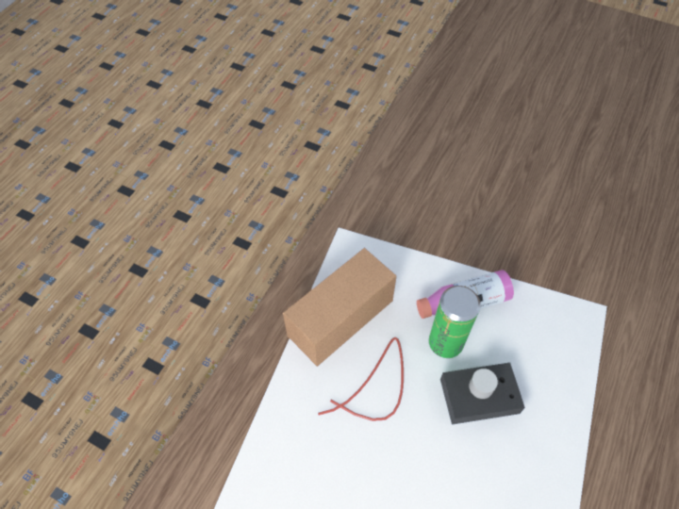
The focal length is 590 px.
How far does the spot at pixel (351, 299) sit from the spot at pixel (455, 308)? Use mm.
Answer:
Around 151 mm
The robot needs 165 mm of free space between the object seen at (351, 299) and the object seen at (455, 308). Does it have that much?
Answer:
No
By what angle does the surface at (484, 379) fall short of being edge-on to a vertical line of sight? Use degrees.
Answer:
Around 90 degrees
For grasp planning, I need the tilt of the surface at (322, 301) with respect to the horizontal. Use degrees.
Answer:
Around 0 degrees
